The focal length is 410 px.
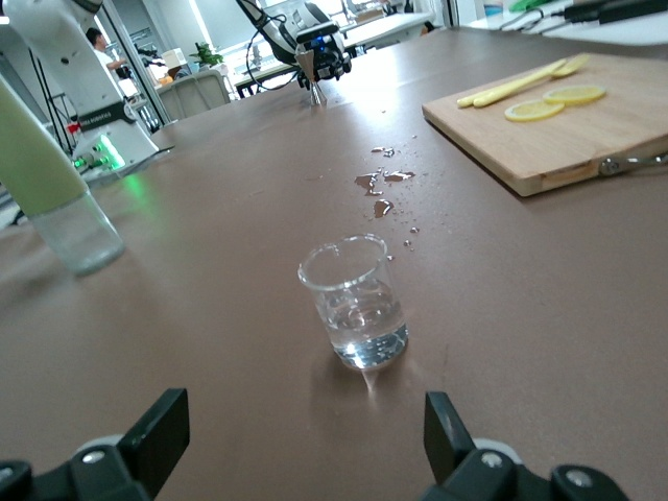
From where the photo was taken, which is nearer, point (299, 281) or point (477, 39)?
point (299, 281)

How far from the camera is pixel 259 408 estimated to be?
8.88 inches

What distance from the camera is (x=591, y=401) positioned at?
171mm

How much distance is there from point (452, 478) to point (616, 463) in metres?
0.096

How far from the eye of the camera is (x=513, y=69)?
2.253 feet

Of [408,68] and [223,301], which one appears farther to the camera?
[408,68]

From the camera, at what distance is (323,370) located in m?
0.235

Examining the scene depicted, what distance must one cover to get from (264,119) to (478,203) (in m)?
0.801

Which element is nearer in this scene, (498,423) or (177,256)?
(498,423)

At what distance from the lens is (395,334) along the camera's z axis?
0.734 feet

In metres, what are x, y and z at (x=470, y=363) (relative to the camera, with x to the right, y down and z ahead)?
(0.069, 0.057, 0.207)

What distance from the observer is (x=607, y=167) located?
30.9 cm

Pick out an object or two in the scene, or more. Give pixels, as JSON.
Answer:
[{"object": "small clear glass", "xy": [355, 303]}]

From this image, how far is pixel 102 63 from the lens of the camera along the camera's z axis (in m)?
0.924

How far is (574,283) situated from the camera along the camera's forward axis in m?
0.231

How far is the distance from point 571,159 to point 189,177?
62.6cm

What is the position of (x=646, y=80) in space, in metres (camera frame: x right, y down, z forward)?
(0.319, -0.176, 0.412)

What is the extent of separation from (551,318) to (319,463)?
14.1 centimetres
